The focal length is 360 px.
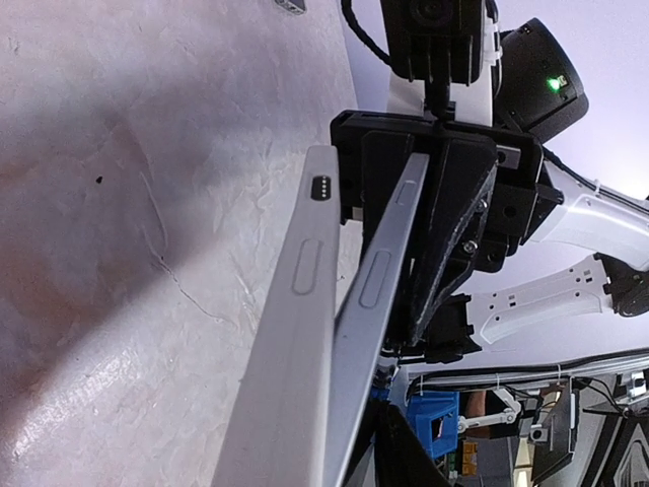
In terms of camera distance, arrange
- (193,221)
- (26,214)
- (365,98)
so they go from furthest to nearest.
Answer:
(365,98) > (193,221) > (26,214)

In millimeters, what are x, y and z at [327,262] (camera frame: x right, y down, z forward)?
(0, 4, 71)

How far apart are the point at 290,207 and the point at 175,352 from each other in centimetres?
16.6

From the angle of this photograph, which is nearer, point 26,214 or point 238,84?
point 26,214

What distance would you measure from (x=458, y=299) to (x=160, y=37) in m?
0.481

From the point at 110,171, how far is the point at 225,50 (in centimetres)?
13.8

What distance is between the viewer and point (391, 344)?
0.338 ft

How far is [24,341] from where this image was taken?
0.286 ft

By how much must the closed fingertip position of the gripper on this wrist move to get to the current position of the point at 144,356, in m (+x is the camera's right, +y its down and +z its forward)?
(-0.081, -0.001, 0.045)

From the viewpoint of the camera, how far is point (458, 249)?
14.5 centimetres

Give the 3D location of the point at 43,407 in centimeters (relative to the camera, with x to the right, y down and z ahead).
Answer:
(-9.8, 5.7, 8.8)

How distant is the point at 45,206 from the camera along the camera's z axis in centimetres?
10.1

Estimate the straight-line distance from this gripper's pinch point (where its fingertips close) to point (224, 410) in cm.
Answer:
11.7

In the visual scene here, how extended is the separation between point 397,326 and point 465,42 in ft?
0.317

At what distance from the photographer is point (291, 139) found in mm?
309

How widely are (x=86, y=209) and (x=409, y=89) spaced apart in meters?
0.148

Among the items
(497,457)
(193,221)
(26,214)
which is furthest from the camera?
(497,457)

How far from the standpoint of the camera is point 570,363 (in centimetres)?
64.3

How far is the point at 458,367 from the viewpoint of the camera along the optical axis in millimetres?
738

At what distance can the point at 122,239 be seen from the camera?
0.135 m

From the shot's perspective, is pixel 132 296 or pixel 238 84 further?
pixel 238 84

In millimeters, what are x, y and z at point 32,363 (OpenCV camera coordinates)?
(-99, 41, 88)

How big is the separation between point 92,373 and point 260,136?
0.200 meters

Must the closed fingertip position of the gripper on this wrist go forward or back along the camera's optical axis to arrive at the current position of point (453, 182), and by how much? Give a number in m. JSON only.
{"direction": "forward", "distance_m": 0.026}

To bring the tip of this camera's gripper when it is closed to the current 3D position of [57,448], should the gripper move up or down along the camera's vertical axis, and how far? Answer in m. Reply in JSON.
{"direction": "down", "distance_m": 0.023}

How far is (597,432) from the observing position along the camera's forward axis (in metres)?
3.092

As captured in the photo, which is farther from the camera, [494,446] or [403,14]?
[494,446]
